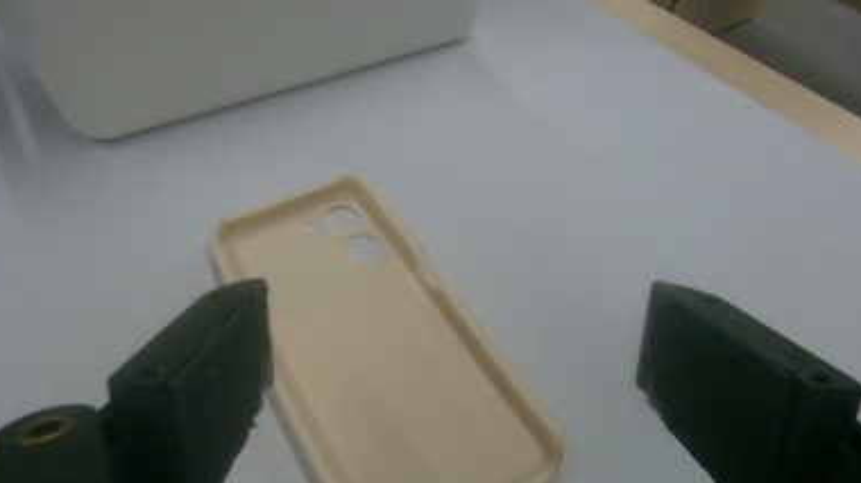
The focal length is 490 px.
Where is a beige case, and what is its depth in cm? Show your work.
Position in the image: (427, 441)
Edge pixels: (282, 412), (469, 318)
Apparent span = sqrt((469 - 282)^2 + (412 - 318)^2) = 209 px
Actual span: about 8.4 cm
Depth = focal length * actual span / apparent span = 490 * 8.4 / 209 = 19.7 cm
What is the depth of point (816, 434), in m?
0.07
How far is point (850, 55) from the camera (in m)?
1.73
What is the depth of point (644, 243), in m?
0.25
